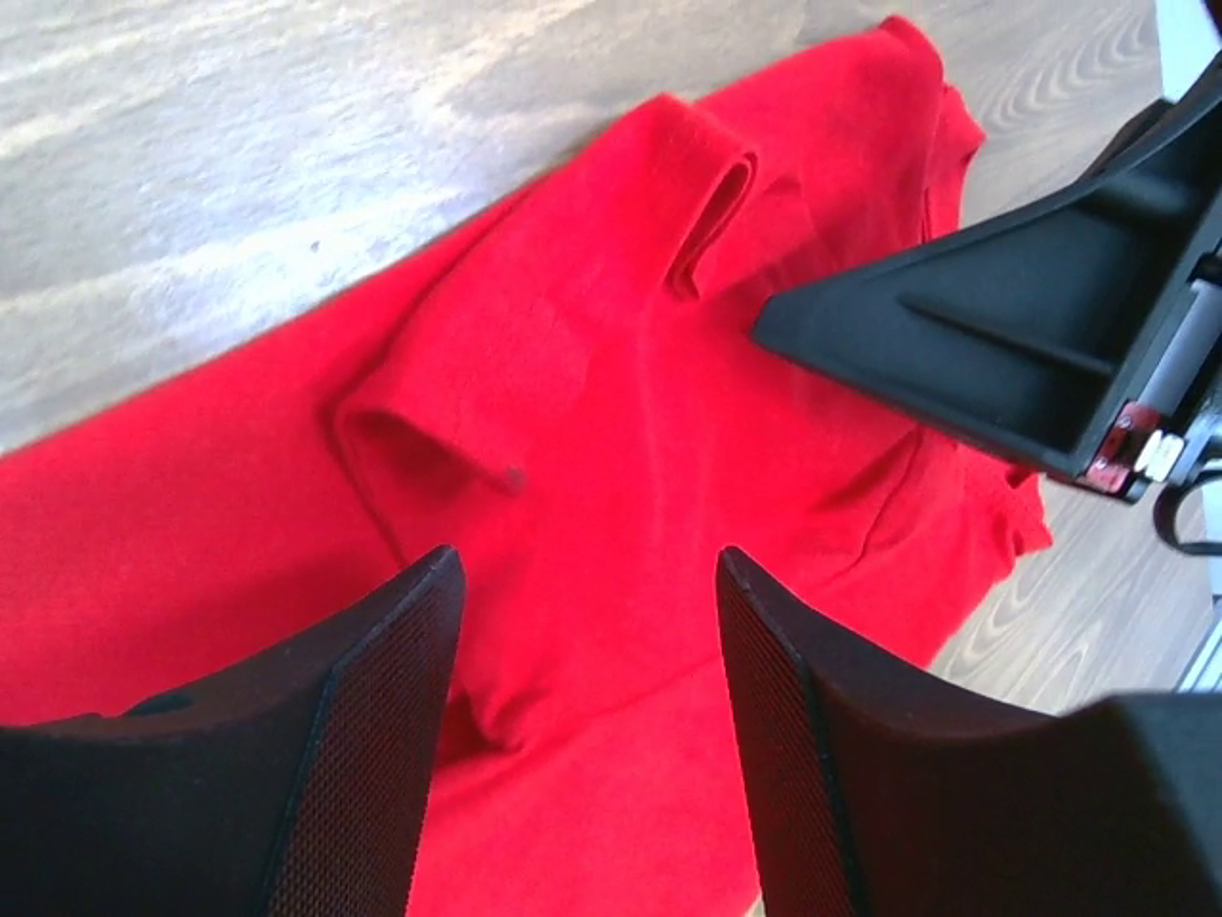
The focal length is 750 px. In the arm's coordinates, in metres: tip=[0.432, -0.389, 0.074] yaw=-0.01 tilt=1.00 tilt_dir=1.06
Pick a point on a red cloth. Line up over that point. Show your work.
Red cloth: at (545, 396)
Where the gripper would land: (485, 538)
Error right in the image ≈ 0.009 m
Error up in the image ≈ 0.034 m
Image right, in the arm's axes = (cos(yaw), sin(yaw)) = (cos(-0.01), sin(-0.01)) = (1.000, -0.010)
Image up, in the arm's axes = (-sin(yaw), cos(yaw)) = (0.010, 1.000)
Move = error right · image right + error up · image up = 0.009 · (1.000, -0.010) + 0.034 · (0.010, 1.000) = (0.009, 0.034) m
Goal = tip + move = (0.432, -0.389) + (0.009, 0.034) = (0.441, -0.355) m
Distance to move = √(0.009² + 0.034²) = 0.035 m
Lined up before moving (within 0.02 m)? 0.035 ≥ 0.02, so no
